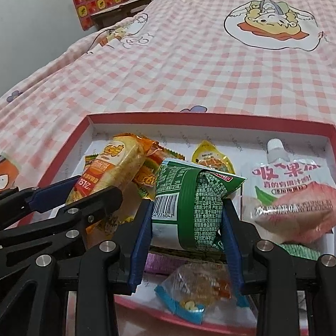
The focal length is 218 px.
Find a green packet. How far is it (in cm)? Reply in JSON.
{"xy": [193, 200], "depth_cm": 10.4}
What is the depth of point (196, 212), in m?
0.102
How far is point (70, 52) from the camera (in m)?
0.573
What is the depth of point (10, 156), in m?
0.271
